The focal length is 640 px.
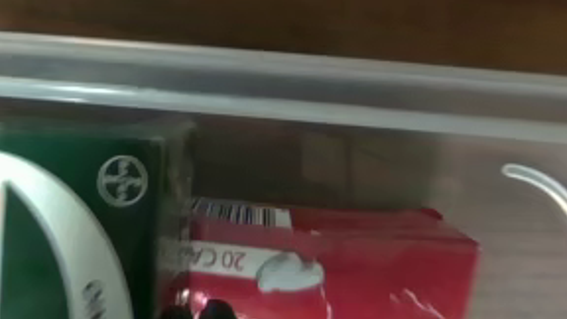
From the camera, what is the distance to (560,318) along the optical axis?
169 millimetres

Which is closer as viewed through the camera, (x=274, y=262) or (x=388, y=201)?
(x=274, y=262)

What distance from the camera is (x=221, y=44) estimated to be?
156 mm

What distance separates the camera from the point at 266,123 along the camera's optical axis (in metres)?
0.16

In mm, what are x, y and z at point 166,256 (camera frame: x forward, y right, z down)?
(105, -20, 16)

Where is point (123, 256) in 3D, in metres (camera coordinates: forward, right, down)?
(0.098, -0.025, 0.015)

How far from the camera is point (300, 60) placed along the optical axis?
158mm

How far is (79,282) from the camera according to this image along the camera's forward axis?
0.320 ft

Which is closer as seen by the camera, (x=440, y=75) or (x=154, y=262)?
(x=154, y=262)

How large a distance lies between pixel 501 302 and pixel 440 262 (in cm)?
5.0

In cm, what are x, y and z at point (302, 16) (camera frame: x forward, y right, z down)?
(15.7, 0.4, -3.5)

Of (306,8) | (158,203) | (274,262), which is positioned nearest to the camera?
(158,203)

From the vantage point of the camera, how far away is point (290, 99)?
159 mm

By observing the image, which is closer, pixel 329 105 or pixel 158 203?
pixel 158 203

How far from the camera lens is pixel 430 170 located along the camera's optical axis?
16.3 centimetres

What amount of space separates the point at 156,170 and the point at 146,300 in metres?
0.02

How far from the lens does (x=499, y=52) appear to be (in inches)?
6.36

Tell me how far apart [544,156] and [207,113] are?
8.2 centimetres

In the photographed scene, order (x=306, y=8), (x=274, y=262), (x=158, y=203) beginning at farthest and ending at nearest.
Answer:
1. (x=306, y=8)
2. (x=274, y=262)
3. (x=158, y=203)

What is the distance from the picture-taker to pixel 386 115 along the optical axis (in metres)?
0.16

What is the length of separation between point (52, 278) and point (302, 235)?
0.05 m

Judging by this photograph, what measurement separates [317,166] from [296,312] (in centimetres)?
4.8
